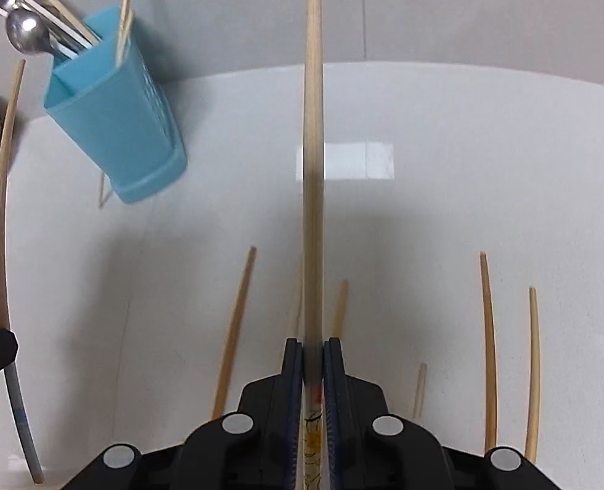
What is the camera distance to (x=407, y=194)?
11.77 inches

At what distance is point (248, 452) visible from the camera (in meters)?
0.073

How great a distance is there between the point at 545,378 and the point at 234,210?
279 millimetres

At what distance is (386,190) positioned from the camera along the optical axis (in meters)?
0.303

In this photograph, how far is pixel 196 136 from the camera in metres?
0.365

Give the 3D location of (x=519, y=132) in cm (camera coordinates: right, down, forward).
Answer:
(20.9, -11.1, 31.3)

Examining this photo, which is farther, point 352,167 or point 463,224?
point 352,167

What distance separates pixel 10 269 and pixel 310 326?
1.295ft

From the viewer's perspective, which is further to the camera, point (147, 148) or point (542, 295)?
point (147, 148)

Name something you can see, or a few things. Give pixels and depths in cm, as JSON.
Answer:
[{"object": "pale chopstick", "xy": [314, 134], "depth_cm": 12.5}]

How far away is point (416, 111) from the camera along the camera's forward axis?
33.8cm

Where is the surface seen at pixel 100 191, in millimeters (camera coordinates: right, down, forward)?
(-211, -57, 355)

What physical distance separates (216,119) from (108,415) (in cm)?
29.6

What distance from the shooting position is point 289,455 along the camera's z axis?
0.240 ft

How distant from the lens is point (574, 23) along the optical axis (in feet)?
0.890

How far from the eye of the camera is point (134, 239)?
320 mm

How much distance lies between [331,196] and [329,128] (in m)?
0.078

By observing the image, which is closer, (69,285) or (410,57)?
(69,285)
